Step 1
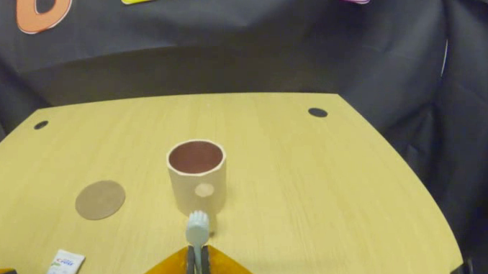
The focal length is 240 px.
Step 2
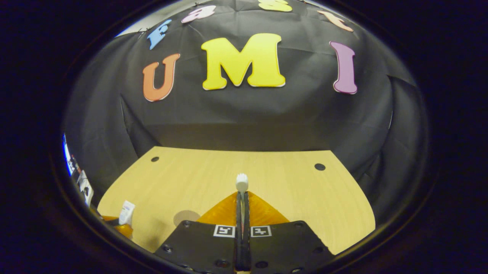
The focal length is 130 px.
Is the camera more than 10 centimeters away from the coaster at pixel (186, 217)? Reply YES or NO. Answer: YES
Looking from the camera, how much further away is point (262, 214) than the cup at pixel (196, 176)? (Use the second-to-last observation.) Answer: Depth difference is 6.6 centimeters.
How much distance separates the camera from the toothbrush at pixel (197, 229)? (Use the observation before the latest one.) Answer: Around 13.3 centimeters.
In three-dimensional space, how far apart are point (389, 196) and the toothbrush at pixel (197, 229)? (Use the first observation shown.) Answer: Looks like 37.5 centimeters.
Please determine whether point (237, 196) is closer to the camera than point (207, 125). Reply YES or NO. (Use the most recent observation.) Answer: YES
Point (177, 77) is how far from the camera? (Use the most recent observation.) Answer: The depth is 44.8 centimeters.
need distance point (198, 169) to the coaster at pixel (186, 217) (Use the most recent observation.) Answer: The distance is about 24.1 centimeters.
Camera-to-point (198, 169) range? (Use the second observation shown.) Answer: About 46.4 centimeters from the camera.
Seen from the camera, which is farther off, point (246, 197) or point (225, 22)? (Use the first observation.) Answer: Point (225, 22) is more distant.
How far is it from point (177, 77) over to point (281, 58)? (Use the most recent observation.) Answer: They're about 47.5 centimeters apart.
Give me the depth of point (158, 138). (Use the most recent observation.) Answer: Its depth is about 59.6 centimeters.
